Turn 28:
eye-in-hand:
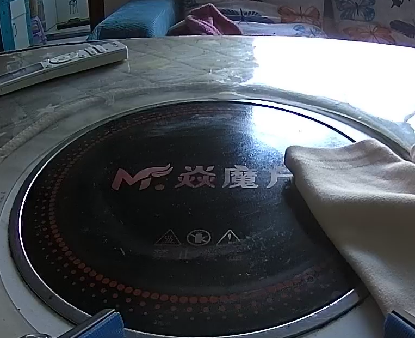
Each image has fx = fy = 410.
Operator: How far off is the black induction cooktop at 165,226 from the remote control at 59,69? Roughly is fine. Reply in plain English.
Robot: About 28 centimeters.
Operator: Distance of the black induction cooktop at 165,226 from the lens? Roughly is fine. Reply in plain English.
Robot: Its depth is about 21 centimeters.
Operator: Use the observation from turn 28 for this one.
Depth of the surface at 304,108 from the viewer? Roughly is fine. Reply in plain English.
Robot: About 33 centimeters from the camera.
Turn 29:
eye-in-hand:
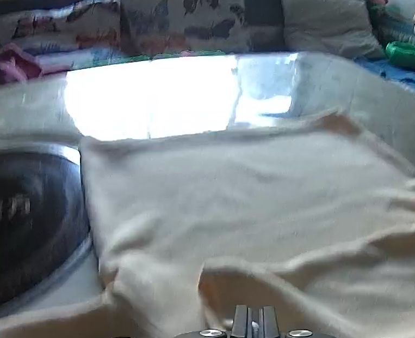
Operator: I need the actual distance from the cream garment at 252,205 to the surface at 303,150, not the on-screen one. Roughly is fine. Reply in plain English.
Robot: Looks like 11 centimeters.
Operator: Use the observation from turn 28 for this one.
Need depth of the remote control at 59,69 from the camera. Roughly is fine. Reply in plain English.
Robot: Roughly 41 centimeters from the viewpoint.
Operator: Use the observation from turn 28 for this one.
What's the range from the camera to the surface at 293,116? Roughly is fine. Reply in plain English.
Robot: 32 centimeters.
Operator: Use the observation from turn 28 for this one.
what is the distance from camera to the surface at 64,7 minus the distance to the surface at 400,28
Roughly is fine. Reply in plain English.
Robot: 225 centimeters more distance.
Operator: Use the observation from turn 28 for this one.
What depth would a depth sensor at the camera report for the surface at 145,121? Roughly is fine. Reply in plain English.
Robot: 31 centimeters, roughly.
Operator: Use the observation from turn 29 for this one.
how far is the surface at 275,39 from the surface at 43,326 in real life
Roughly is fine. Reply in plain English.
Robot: I get 222 centimeters.
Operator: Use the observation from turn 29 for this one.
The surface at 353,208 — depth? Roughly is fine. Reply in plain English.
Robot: That's 30 centimeters.
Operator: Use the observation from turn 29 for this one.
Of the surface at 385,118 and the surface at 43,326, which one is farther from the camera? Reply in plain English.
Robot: The surface at 385,118, it's more distant.
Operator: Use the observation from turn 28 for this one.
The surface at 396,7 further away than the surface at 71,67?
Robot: Yes
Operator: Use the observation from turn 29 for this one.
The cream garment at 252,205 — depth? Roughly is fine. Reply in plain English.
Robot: About 30 centimeters.
